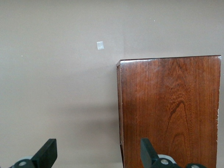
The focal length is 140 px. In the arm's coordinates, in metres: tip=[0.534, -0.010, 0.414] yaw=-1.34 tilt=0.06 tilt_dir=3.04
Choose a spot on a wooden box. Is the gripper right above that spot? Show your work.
Wooden box: at (172, 110)
Going straight down, the gripper lands at: (106, 90)
Gap right in the picture ≈ 0.178 m
Gap up in the picture ≈ -0.029 m
Picture right, in the arm's axes = (cos(yaw), sin(yaw)) = (cos(-1.34), sin(-1.34)) = (0.229, -0.973)
Picture up, in the arm's axes = (-sin(yaw), cos(yaw)) = (0.973, 0.229)
Move = gap right · picture right + gap up · picture up = 0.178 · (0.229, -0.973) + (-0.029) · (0.973, 0.229) = (0.013, -0.180) m
New position = tip + move = (0.534, -0.010) + (0.013, -0.180) = (0.547, -0.190) m
Distance to move = √(0.013² + (-0.180)²) = 0.180 m
Lined up (within 0.02 m)? 0.180 ≥ 0.02, so no
